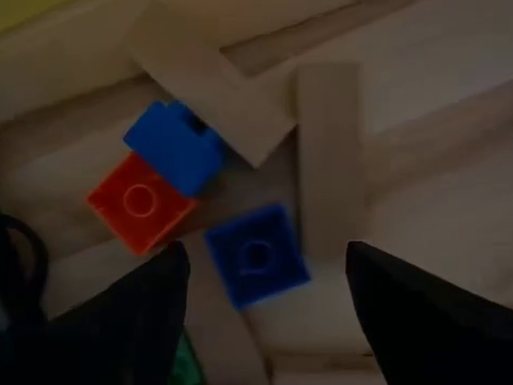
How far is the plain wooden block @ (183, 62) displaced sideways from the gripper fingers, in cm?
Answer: Left 3.2 cm.
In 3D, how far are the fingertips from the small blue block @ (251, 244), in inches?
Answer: Around 1.1 in.
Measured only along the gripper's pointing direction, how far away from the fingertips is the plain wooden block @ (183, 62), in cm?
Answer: Around 5.0 cm.
